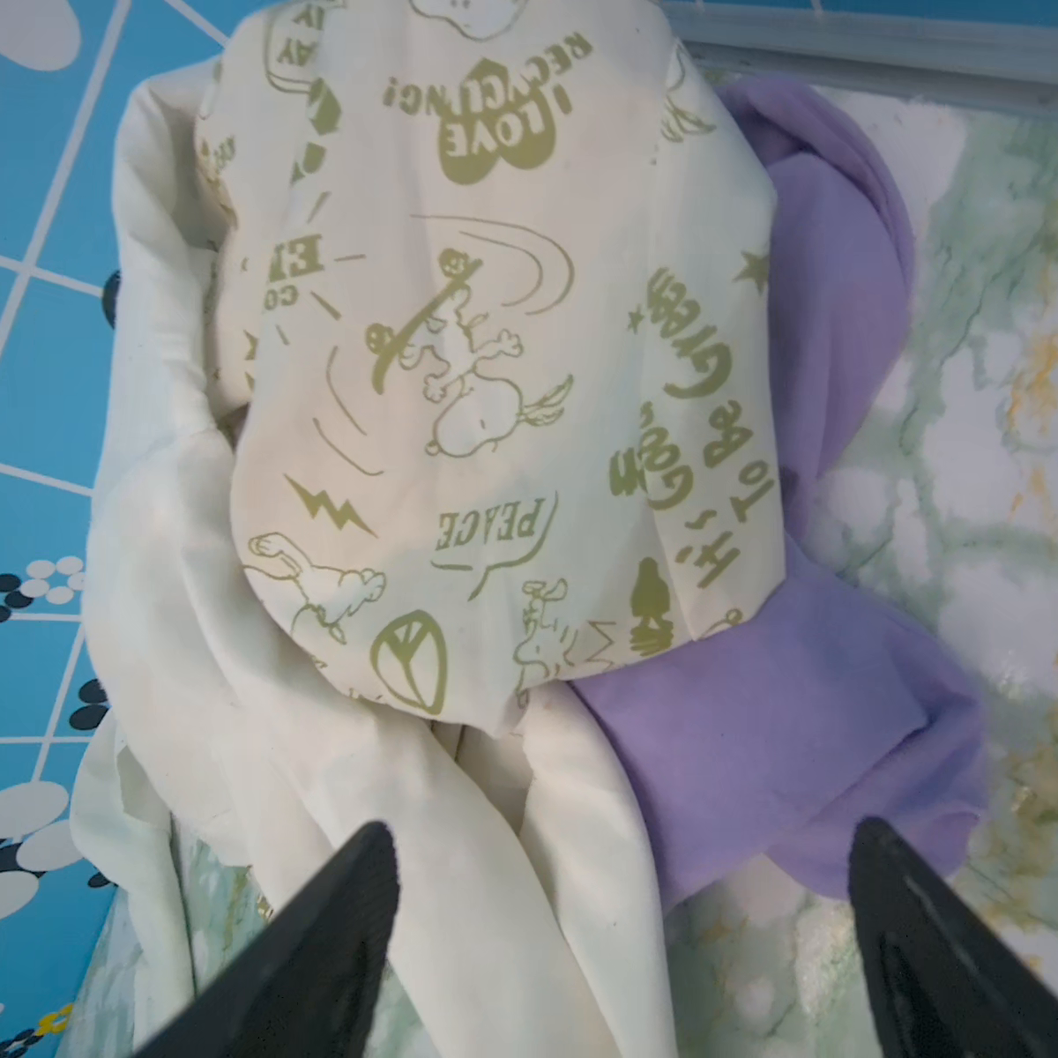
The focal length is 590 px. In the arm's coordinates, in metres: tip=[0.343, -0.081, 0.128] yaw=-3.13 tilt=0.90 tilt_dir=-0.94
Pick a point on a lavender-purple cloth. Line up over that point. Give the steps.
Lavender-purple cloth: pixel (779, 733)
Spot straight below the gripper: (778, 773)
Gap right in the image ~ 0.002 m
Gap up in the image ~ 0.010 m
Image right, in the arm's axes = (cos(yaw), sin(yaw)) = (cos(-3.13), sin(-3.13)) = (-1.000, -0.012)
Image up, in the arm's axes = (-sin(yaw), cos(yaw)) = (0.012, -1.000)
Move = gap right * image right + gap up * image up = 0.002 * (-1.000, -0.012) + 0.010 * (0.012, -1.000) = (-0.002, -0.010) m
New position = tip + move = (0.343, -0.081) + (-0.002, -0.010) = (0.341, -0.091) m
Distance to move = sqrt((-0.002)**2 + (-0.010)**2) = 0.010 m
Already lined up (within 0.02 m)? 0.010 < 0.02, so yes
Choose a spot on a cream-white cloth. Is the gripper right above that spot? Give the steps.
Cream-white cloth: pixel (367, 778)
Spot straight below the gripper: (778, 773)
Gap right in the image ~ -0.128 m
Gap up in the image ~ -0.009 m
Image right, in the arm's axes = (cos(yaw), sin(yaw)) = (cos(-3.13), sin(-3.13)) = (-1.000, -0.012)
Image up, in the arm's axes = (-sin(yaw), cos(yaw)) = (0.012, -1.000)
Move = gap right * image right + gap up * image up = -0.128 * (-1.000, -0.012) + (-0.009) * (0.012, -1.000) = (0.128, 0.011) m
New position = tip + move = (0.343, -0.081) + (0.128, 0.011) = (0.471, -0.070) m
Distance to move = sqrt(0.128**2 + 0.011**2) = 0.128 m
Lined up (within 0.02 m)? 0.128 >= 0.02, so no
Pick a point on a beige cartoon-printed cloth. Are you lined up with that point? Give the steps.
Beige cartoon-printed cloth: pixel (486, 367)
Spot straight below the gripper: (778, 773)
Gap right in the image ~ -0.066 m
Gap up in the image ~ 0.109 m
Image right, in the arm's axes = (cos(yaw), sin(yaw)) = (cos(-3.13), sin(-3.13)) = (-1.000, -0.012)
Image up, in the arm's axes = (-sin(yaw), cos(yaw)) = (0.012, -1.000)
Move = gap right * image right + gap up * image up = -0.066 * (-1.000, -0.012) + 0.109 * (0.012, -1.000) = (0.067, -0.108) m
New position = tip + move = (0.343, -0.081) + (0.067, -0.108) = (0.410, -0.189) m
Distance to move = sqrt(0.067**2 + (-0.108)**2) = 0.127 m
Lined up (within 0.02 m)? 0.127 >= 0.02, so no
